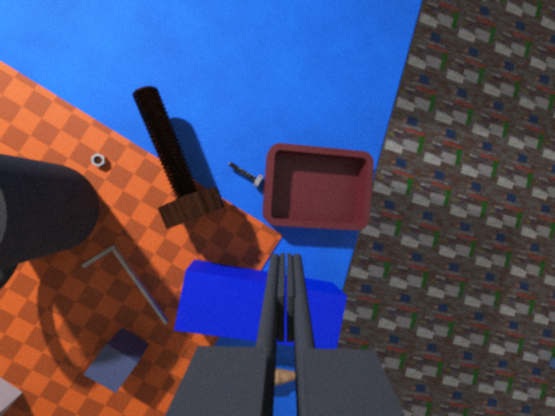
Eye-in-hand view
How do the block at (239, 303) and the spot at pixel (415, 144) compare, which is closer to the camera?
The block at (239, 303)
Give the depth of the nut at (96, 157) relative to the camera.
About 23.1cm
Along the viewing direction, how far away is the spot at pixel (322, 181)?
About 25.6cm
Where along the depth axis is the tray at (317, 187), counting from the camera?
About 25.6cm
